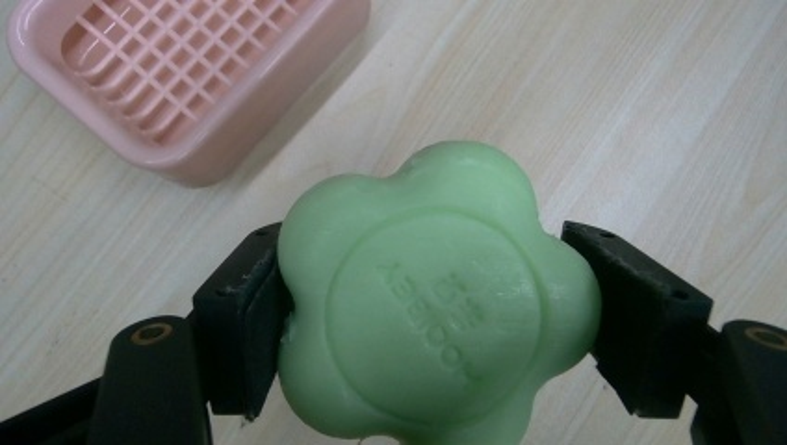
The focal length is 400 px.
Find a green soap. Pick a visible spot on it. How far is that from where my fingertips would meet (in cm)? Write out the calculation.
Where the fingertips would meet: at (428, 249), depth ≈ 11.4 cm
Green soap: at (446, 297), depth ≈ 7.1 cm
Forward = object depth - fingertip depth = 7.1 - 11.4 = -4.3 cm
Right of the fingertips ≈ 0.0 cm
Down from the fingertips ≈ 0.6 cm
Total distance = sqrt(forward^2 + right^2 + down^2) = sqrt((-4.3)^2 + 0.0^2 + 0.6^2) = 4.3 cm
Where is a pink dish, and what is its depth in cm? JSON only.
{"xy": [179, 75], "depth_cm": 16.5}
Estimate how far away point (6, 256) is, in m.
0.170
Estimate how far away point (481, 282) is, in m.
0.071
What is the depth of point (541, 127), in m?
0.180
